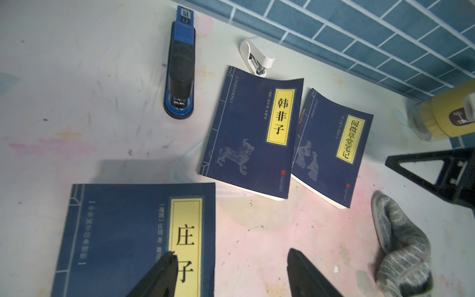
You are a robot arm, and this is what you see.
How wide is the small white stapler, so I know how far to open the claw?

I'd say 4.5 centimeters.

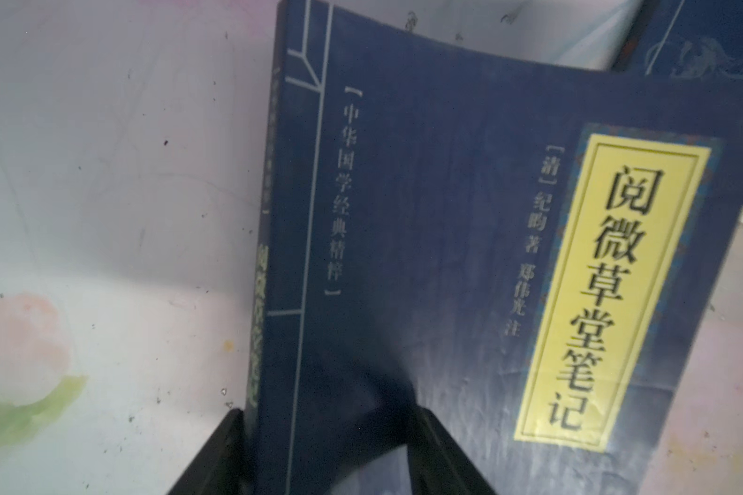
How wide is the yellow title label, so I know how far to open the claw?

I'd say 3.2 centimeters.

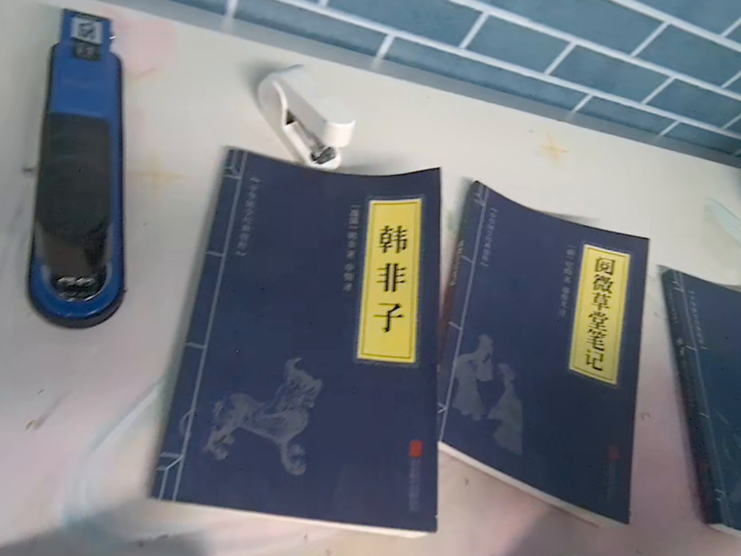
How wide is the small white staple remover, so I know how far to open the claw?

I'd say 4.3 centimeters.

